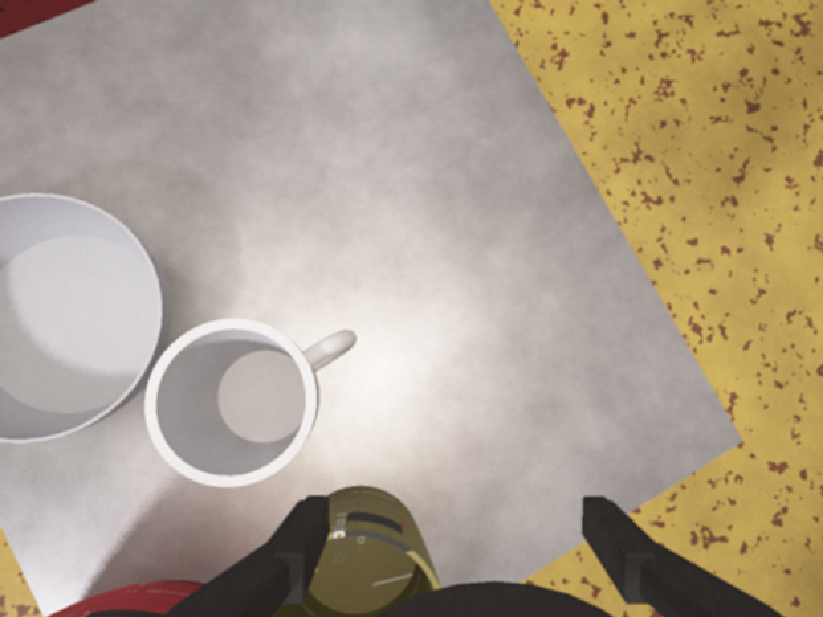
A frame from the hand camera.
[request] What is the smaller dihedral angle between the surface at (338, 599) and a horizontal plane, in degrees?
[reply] 0 degrees.
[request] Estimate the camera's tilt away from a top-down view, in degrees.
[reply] 9 degrees.
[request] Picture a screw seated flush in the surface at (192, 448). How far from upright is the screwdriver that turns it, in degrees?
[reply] 87 degrees.
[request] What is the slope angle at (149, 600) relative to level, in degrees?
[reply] 85 degrees.
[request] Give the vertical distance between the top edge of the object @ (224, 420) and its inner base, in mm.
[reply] 74 millimetres.
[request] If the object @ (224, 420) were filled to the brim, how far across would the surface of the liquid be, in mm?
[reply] 69 millimetres.
